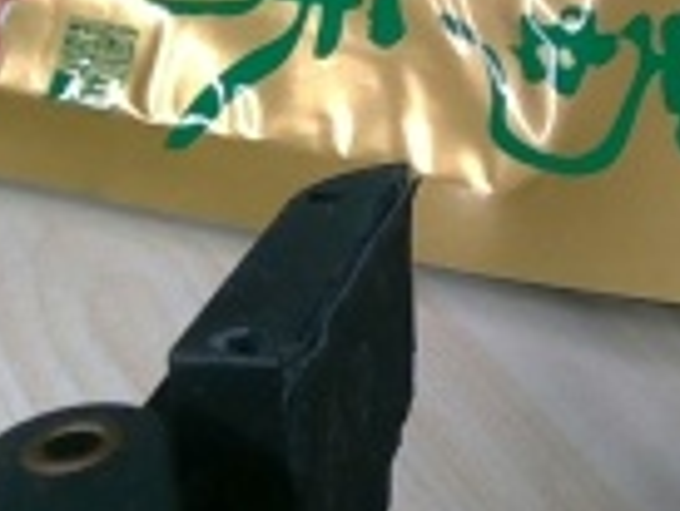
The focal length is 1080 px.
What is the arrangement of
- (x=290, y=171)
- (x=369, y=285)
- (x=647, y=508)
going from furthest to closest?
(x=290, y=171) > (x=647, y=508) > (x=369, y=285)

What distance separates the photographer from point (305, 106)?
0.169 meters

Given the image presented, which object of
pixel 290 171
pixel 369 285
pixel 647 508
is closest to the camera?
pixel 369 285

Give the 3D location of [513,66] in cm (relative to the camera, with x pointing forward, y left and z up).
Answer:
(16.1, -2.6, 2.9)

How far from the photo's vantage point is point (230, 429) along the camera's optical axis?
0.070 metres

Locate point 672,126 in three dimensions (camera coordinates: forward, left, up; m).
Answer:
(0.151, -0.048, 0.019)

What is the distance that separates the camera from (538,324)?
15.2 centimetres

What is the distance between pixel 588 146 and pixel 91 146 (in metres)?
0.077

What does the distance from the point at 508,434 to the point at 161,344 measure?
0.053 m

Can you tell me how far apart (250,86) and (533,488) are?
7.5cm

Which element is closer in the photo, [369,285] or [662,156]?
[369,285]

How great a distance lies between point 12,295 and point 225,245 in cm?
3.3

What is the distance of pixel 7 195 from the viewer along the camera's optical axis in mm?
187

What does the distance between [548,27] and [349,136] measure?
0.113 ft

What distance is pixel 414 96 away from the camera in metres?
0.165

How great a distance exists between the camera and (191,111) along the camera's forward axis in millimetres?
175

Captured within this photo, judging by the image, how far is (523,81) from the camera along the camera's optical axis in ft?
0.526

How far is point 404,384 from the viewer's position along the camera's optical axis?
95 mm

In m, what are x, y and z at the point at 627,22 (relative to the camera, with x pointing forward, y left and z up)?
(0.159, -0.044, 0.036)

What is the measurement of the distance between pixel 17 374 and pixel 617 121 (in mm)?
95

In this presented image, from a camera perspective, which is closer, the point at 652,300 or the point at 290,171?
the point at 652,300

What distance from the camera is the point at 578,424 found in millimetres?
144
